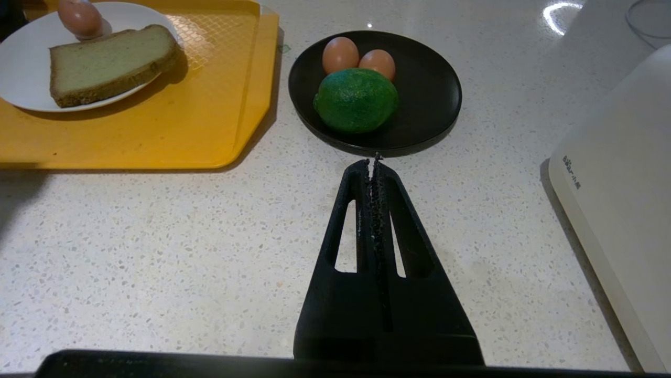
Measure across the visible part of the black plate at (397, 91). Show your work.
Real size ≈ 19.8 cm
Opposite edges: (289, 91), (461, 91)
Size in the image = 461 - 289 = 172 px
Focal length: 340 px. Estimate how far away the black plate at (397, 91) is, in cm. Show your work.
Distance = focal length × real size / size in the image = 340 × 19.8 / 172 = 39.1 cm
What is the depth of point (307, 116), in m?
0.365
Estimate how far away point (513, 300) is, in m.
0.287
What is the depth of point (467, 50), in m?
0.462
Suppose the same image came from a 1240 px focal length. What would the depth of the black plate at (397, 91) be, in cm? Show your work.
Distance = focal length × real size / size in the image = 1240 × 19.8 / 172 = 142.7 cm
